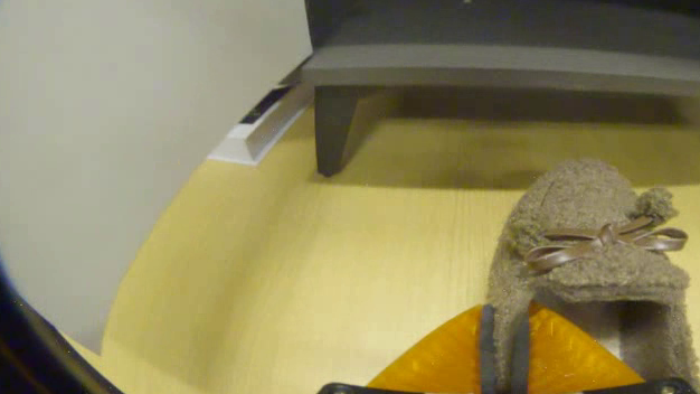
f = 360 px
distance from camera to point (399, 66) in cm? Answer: 20.3
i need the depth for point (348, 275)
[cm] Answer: 26.2
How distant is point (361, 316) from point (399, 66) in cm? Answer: 18.5
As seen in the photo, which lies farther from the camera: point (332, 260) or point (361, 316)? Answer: point (332, 260)
